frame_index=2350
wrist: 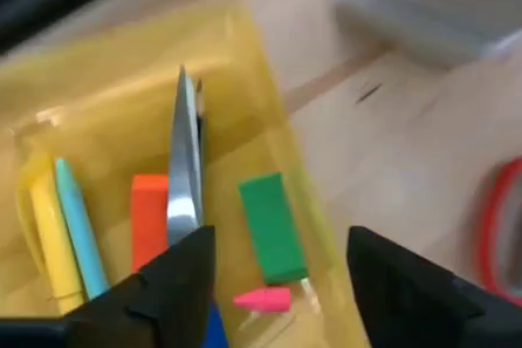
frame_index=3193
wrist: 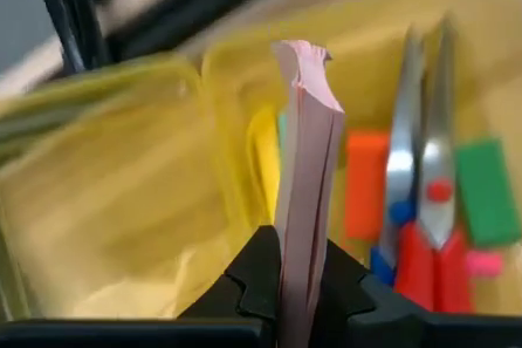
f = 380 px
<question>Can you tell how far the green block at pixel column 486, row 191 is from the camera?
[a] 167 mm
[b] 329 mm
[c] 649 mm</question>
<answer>[a] 167 mm</answer>
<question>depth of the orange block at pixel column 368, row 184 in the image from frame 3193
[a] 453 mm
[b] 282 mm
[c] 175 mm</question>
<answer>[c] 175 mm</answer>
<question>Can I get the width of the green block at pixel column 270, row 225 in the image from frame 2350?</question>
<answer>19 mm</answer>
